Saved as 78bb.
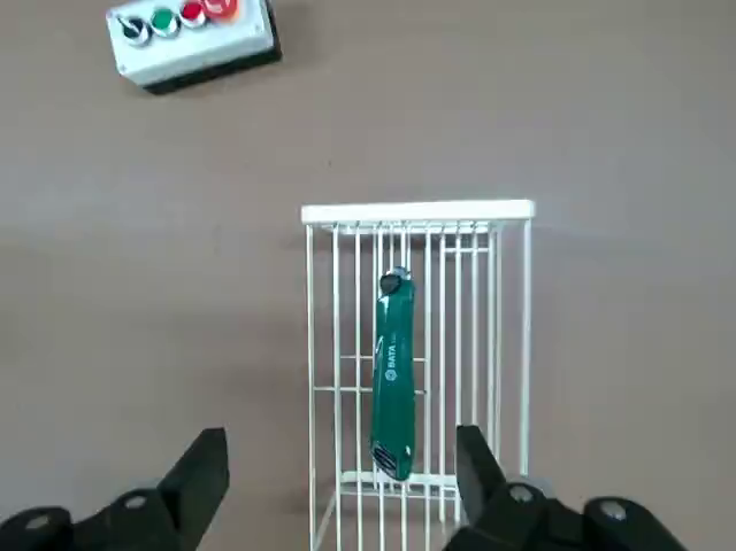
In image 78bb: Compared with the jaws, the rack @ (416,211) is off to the right.
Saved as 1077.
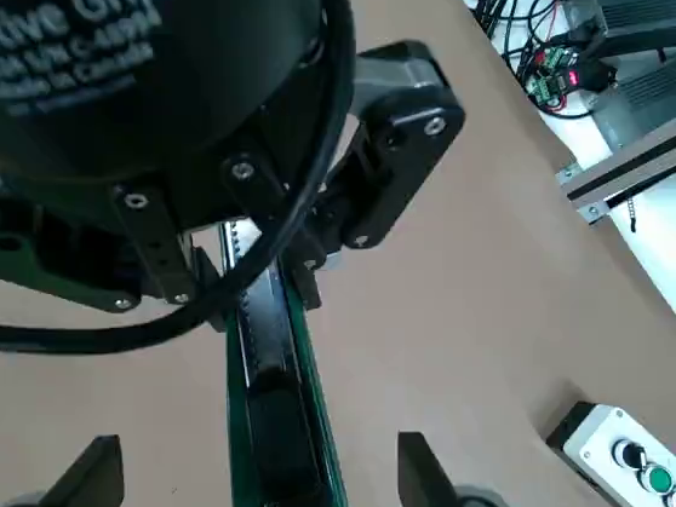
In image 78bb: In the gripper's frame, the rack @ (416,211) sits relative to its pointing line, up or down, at 8.3 cm up.
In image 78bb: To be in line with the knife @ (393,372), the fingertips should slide 2.7 cm to the right.
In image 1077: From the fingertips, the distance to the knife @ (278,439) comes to 1.6 cm.
